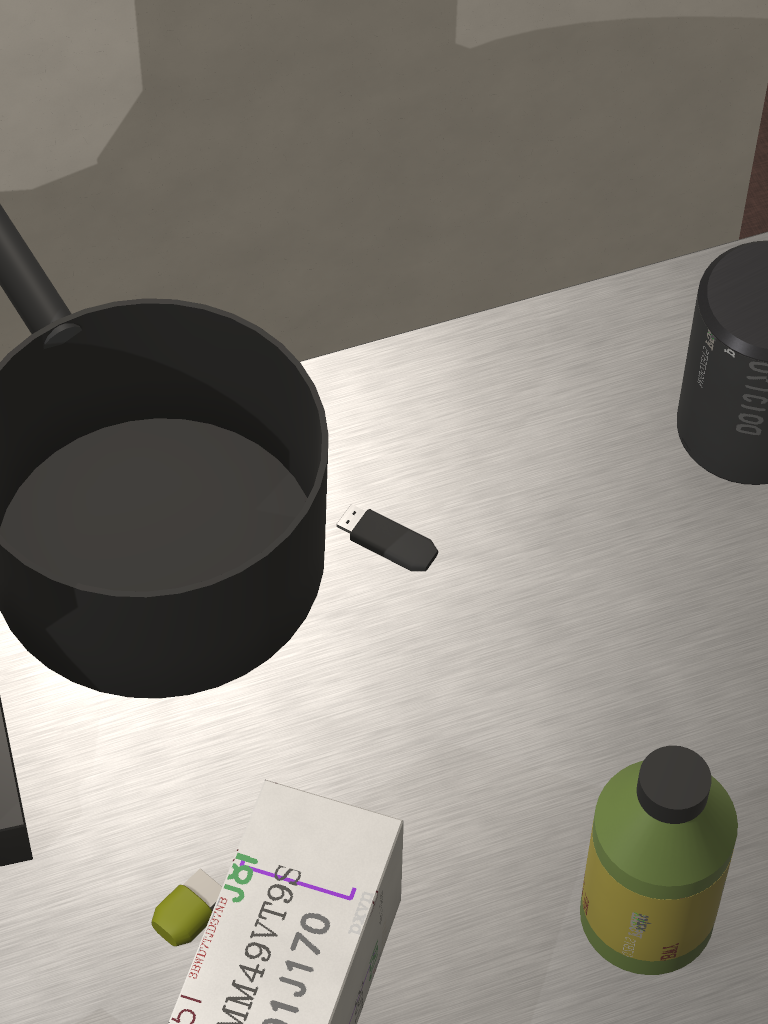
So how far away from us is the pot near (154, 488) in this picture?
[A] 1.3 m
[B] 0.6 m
A
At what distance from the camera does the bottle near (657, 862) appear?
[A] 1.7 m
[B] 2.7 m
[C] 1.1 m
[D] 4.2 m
C
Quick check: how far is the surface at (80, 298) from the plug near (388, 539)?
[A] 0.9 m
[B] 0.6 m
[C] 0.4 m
B
